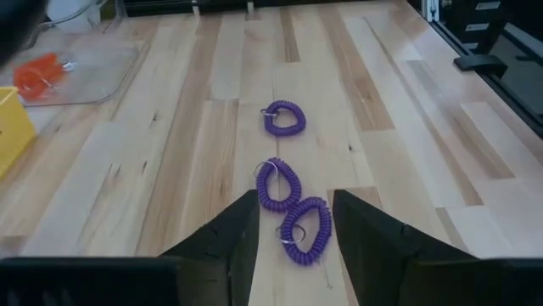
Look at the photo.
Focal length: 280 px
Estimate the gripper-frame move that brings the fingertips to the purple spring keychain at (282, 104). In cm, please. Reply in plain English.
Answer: Looks like 0.1 centimetres to the left, 0.1 centimetres up and 23.1 centimetres forward.
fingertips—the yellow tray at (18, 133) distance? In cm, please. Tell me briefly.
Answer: 34.8 centimetres away.
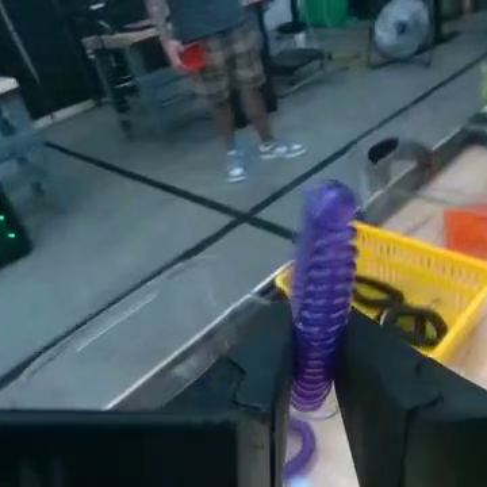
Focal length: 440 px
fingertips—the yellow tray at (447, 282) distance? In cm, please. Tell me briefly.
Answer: 30.5 centimetres away.
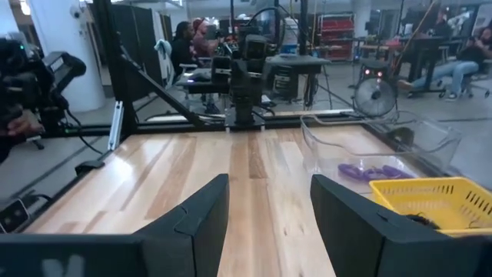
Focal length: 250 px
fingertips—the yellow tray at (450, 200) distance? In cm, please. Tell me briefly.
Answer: 42.0 centimetres away.
